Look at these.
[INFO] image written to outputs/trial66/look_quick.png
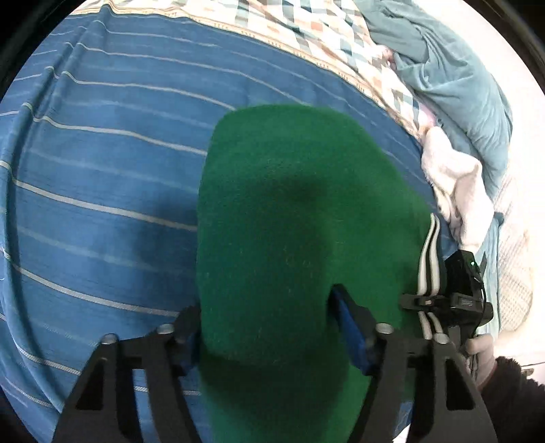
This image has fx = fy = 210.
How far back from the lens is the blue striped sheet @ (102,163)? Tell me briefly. About 12.5 centimetres from the camera.
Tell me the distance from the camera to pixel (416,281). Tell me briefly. Roughly 15.9 centimetres.
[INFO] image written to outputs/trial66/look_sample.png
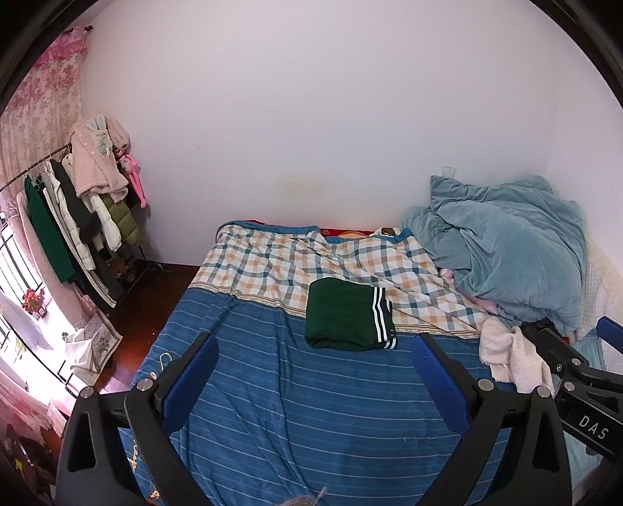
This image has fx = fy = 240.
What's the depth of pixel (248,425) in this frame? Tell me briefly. 48.9 centimetres.
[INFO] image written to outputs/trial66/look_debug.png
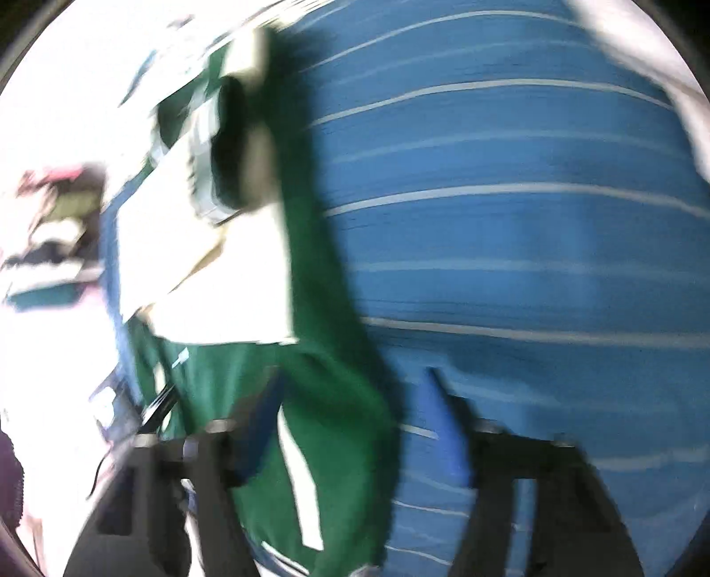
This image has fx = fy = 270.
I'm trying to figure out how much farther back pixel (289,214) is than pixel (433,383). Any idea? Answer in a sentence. My estimate is 8.5 centimetres.
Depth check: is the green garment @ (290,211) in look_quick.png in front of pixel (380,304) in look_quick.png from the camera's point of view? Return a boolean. true
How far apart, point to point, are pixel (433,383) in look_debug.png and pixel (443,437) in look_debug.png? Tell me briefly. 2.7 centimetres
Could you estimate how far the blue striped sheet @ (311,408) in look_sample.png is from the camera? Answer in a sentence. It's roughly 54.7 centimetres from the lens.
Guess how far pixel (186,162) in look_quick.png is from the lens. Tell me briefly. Around 16.3 centimetres.
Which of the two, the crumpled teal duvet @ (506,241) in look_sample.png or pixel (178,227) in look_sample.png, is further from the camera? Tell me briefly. Looks like pixel (178,227) in look_sample.png.
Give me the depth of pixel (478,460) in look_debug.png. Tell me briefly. Looks like 6.0 centimetres.
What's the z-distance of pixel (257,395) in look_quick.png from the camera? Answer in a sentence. It's about 7.5 centimetres away.
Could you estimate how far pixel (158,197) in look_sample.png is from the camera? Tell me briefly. Around 127.2 centimetres.
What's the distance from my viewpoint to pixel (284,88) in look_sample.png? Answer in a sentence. The depth is 84.3 centimetres.
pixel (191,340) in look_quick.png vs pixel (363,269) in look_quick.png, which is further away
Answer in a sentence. That's pixel (363,269) in look_quick.png.
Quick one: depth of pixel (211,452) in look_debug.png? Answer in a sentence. I'd estimate 6.1 centimetres.
